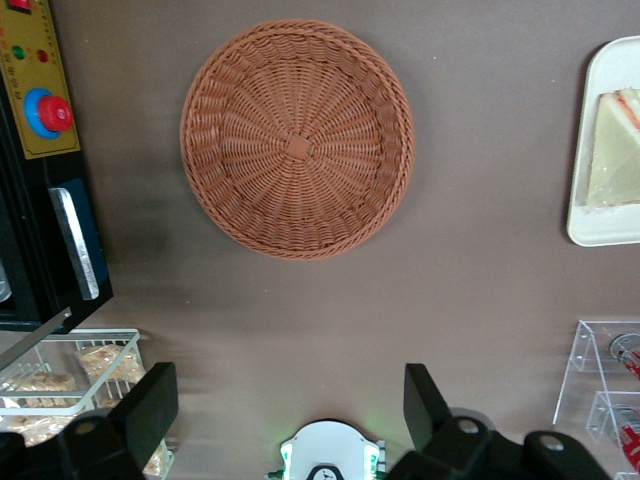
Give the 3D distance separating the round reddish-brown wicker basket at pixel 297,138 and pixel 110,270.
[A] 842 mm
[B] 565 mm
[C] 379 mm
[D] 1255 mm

C

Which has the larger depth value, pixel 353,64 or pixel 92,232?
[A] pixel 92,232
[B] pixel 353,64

A

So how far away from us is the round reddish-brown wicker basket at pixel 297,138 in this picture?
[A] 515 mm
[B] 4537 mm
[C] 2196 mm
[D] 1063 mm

A

